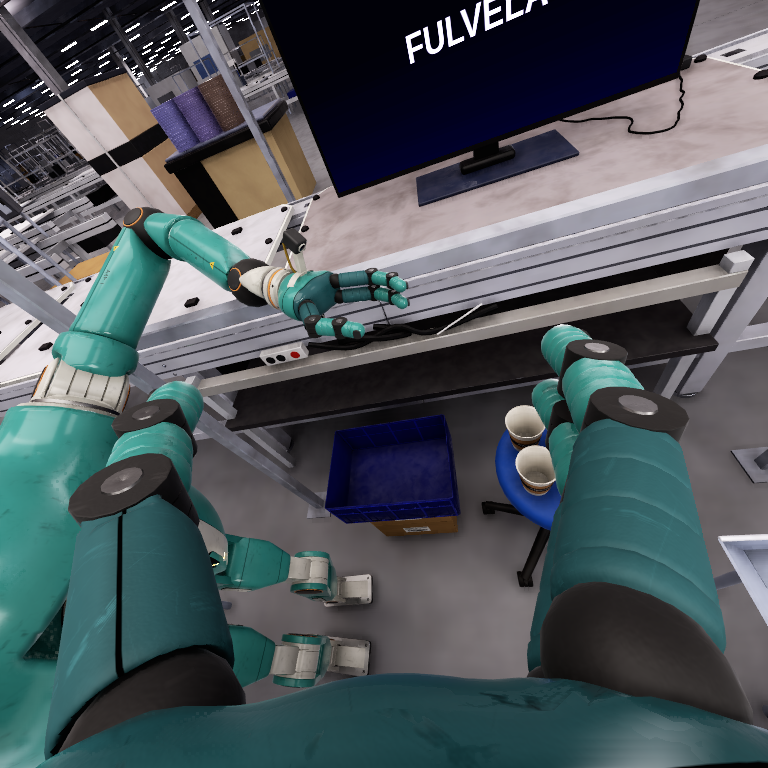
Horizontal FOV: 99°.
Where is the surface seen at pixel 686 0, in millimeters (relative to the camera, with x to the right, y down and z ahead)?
(761, -965, 814)

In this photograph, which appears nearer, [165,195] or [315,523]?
[315,523]

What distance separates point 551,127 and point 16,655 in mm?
1761

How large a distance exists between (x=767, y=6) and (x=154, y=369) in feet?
22.043

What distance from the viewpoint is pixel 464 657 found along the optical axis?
105.9 centimetres

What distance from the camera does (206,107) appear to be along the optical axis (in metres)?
3.464

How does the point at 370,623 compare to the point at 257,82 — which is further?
the point at 257,82

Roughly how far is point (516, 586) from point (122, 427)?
1.356m

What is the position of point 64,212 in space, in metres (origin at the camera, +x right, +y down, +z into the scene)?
(-5.022, -2.696, 5.087)

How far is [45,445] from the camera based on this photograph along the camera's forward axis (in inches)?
16.28

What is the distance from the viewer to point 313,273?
0.427m

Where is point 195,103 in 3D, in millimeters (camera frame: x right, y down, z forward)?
(-1969, -2930, 3381)

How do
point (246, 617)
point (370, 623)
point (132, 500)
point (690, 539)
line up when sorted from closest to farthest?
point (690, 539)
point (132, 500)
point (370, 623)
point (246, 617)

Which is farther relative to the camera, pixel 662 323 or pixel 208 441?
pixel 208 441

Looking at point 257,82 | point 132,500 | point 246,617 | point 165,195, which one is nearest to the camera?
point 132,500

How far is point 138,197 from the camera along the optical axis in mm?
5131

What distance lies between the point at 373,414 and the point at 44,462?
1.431 meters

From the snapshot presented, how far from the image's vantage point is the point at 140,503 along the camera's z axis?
0.226 feet

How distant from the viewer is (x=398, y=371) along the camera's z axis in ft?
4.050

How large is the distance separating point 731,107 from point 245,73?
68.849 ft

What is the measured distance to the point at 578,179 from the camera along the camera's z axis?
35.77 inches

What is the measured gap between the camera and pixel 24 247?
11.312 feet

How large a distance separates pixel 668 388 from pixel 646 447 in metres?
1.449
